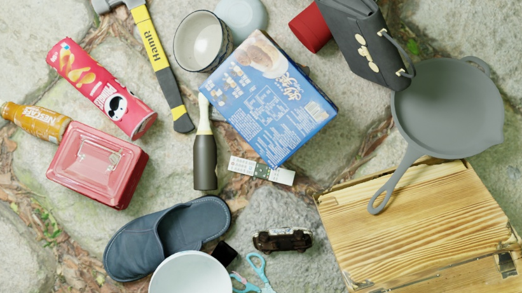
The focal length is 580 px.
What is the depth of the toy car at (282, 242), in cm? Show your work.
Edges: (252, 242), (312, 238)
Physical size across the view ≈ 11.1 cm
Size in pixels = sqrt((312 - 252)^2 + (242 - 238)^2) = 60 px
Distance from the camera = focal length * physical size / size in pixels = 580 * 11.1 / 60 = 107.3 cm
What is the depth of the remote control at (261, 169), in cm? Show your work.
Edges: (228, 162), (294, 178)
Physical size across the view ≈ 12.7 cm
Size in pixels = sqrt((294 - 228)^2 + (178 - 162)^2) = 68 px
Distance from the camera = focal length * physical size / size in pixels = 580 * 12.7 / 68 = 108.3 cm
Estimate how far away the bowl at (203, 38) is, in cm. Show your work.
Edges: (203, 9), (203, 72)
Physical size across the view ≈ 11.6 cm
Size in pixels = 72 - 9 = 63 px
Distance from the camera = focal length * physical size / size in pixels = 580 * 11.6 / 63 = 106.8 cm
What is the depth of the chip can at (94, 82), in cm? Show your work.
Edges: (54, 45), (147, 130)
Physical size across the view ≈ 24.2 cm
Size in pixels = sqrt((147 - 54)^2 + (130 - 45)^2) = 126 px
Distance from the camera = focal length * physical size / size in pixels = 580 * 24.2 / 126 = 111.4 cm
